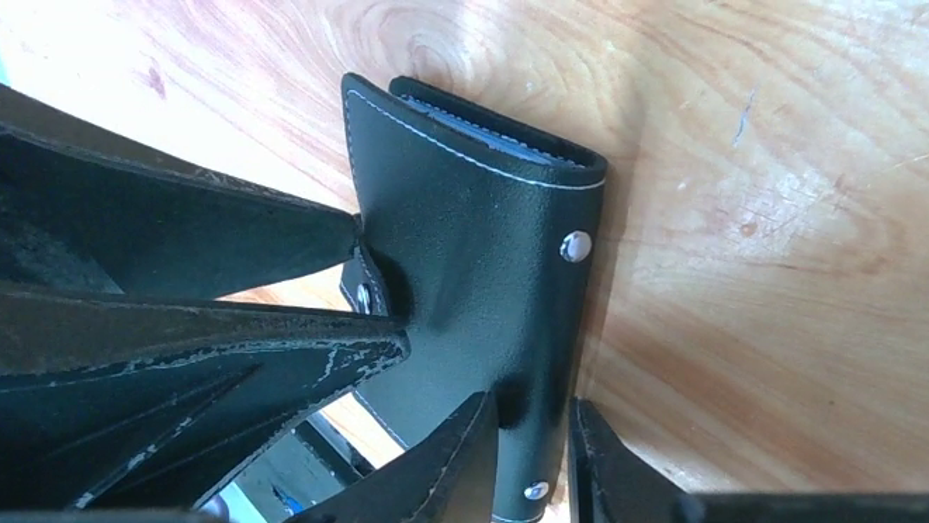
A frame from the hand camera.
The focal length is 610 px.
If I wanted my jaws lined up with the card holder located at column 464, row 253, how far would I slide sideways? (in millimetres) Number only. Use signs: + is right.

-15

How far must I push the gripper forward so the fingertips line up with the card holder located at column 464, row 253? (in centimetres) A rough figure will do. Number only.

2

